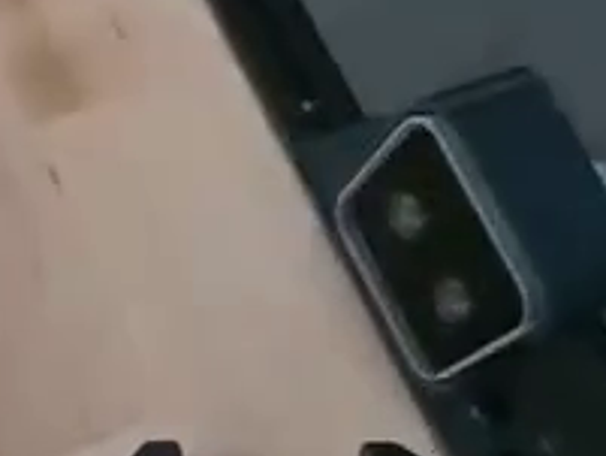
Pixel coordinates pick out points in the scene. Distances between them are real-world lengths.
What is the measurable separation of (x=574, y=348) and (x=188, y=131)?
95mm

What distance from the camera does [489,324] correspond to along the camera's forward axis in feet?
0.601

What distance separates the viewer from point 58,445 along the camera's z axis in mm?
184

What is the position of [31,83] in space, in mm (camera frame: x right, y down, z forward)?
(-60, -32, 214)

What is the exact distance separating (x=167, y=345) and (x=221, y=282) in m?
0.018

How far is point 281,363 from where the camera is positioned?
0.665 ft

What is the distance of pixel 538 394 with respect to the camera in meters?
0.188

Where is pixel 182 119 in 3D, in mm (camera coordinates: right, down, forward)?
(-28, -24, 220)

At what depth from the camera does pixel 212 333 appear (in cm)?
20.1

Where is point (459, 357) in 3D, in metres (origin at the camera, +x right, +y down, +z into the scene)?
(0.030, 0.025, 0.191)

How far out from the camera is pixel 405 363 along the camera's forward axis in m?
0.209

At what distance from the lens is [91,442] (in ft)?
0.611

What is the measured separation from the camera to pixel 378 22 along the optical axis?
1288mm

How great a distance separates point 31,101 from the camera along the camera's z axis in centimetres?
21.2
